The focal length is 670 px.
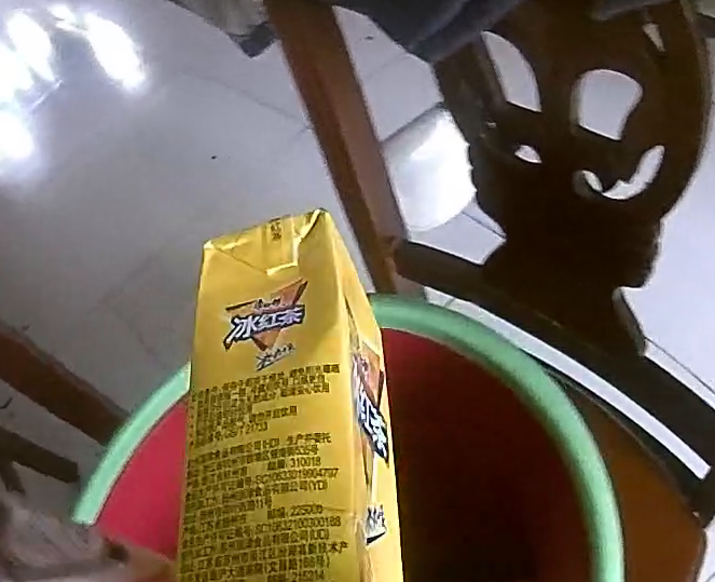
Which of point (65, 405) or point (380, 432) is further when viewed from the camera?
point (65, 405)

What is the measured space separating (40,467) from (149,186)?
2.509ft

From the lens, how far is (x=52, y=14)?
8.765 feet

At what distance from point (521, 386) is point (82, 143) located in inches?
73.22

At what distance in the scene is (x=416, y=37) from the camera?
0.349 m

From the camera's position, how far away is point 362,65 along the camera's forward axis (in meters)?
1.585

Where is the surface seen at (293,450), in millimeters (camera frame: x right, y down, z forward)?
(-12, 30, 122)

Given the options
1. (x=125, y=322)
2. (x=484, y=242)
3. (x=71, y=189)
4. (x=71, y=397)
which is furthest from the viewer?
(x=71, y=189)

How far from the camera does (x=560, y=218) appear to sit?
39.6 centimetres

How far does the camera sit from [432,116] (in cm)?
55.7

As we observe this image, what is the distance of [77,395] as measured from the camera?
96.1 centimetres

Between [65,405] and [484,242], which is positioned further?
[484,242]

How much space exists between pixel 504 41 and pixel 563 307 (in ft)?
0.603

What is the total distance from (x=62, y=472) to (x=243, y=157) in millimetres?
807

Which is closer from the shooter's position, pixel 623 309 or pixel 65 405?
pixel 623 309

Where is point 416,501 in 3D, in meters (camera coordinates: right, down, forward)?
(0.039, 0.132, 0.407)

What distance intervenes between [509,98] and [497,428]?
7.64 inches

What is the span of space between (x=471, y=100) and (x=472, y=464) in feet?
0.695

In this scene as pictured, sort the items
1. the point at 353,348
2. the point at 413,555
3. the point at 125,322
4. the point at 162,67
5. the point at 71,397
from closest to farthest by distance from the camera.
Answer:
the point at 353,348 → the point at 413,555 → the point at 71,397 → the point at 125,322 → the point at 162,67

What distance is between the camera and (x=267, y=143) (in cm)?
150.8

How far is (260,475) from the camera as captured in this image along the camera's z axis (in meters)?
0.120

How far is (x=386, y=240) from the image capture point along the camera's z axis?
55.3 centimetres

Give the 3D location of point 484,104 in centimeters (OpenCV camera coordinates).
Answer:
(7.6, -11.3, 38.1)
